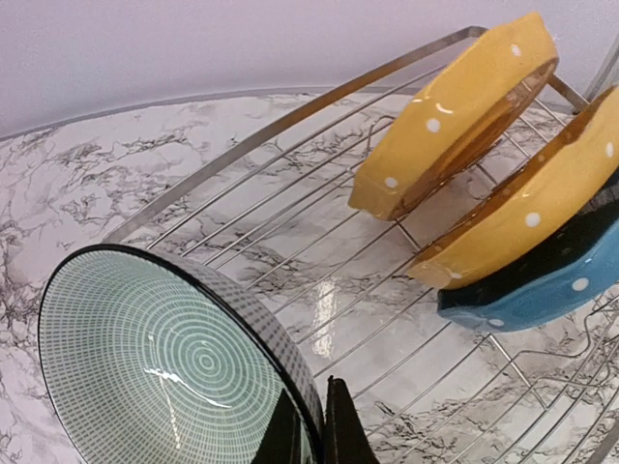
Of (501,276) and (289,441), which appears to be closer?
(289,441)

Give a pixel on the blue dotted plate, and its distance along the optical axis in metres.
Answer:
(543,286), 0.113 metres

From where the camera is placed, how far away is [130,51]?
0.356 meters

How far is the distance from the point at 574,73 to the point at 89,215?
2.131 ft

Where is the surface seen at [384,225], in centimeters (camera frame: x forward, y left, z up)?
(30.2, -7.6, 0.4)

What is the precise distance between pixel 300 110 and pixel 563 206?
17.9 centimetres

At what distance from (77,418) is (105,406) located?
0.56 inches

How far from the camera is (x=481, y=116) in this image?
0.133 m

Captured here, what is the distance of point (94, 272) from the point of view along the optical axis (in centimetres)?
9.4

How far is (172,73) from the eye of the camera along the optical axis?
39.5 cm

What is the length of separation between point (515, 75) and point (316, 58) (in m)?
0.288

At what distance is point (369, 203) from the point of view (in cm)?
19.9

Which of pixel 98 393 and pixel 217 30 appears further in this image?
pixel 217 30

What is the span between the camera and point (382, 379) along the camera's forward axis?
246mm

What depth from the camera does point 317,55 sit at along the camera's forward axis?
1.183ft

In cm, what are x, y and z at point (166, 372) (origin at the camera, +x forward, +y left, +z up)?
(12.6, 5.7, -6.1)

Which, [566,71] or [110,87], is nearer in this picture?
[566,71]

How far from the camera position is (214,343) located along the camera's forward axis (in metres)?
0.118

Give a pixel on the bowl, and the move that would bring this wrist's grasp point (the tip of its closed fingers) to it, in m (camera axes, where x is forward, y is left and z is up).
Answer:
(165,367), offset (0.032, 0.059, -0.007)
